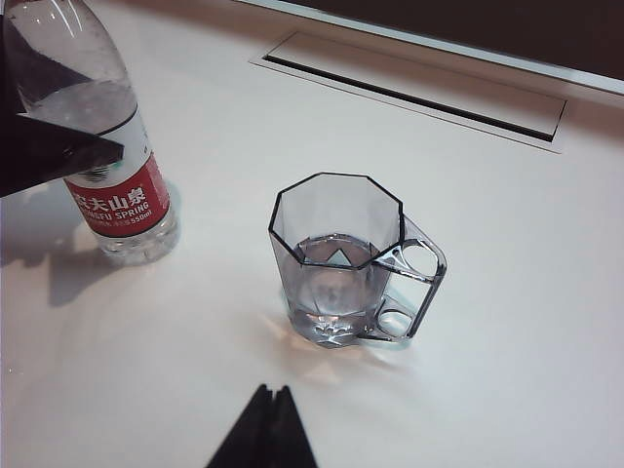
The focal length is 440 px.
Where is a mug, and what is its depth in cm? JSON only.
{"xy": [341, 231], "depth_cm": 31.0}
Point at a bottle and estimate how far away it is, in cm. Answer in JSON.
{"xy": [68, 68], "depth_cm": 24.4}
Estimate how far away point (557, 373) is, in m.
0.299
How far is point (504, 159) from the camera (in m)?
0.454
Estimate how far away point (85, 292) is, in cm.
34.3
